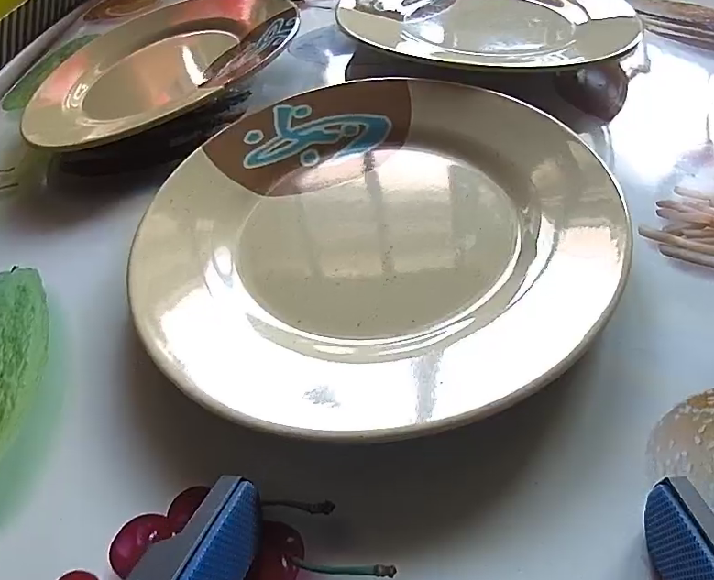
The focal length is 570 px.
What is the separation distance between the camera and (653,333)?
0.450 ft

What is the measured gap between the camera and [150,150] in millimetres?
220

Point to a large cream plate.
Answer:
(379,256)

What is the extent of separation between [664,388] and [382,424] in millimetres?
73

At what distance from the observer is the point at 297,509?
120 mm

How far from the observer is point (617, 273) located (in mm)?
135

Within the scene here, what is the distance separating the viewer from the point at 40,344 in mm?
165

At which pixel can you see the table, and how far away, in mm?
(526, 489), 115 mm

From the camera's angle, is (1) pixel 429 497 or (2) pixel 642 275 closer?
(1) pixel 429 497

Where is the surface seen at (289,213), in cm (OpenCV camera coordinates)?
(-2.2, -2.4, 18.0)

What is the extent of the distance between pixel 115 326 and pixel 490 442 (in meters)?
0.117

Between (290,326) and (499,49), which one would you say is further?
(499,49)

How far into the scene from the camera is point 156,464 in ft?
0.435

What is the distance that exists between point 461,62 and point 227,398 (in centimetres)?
15.2

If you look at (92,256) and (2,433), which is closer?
(2,433)

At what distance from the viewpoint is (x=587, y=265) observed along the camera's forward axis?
14.1 centimetres

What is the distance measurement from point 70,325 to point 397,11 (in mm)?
211

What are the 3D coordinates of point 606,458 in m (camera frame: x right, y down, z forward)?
(0.057, 0.039, 0.117)

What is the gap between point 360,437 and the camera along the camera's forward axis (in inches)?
4.51
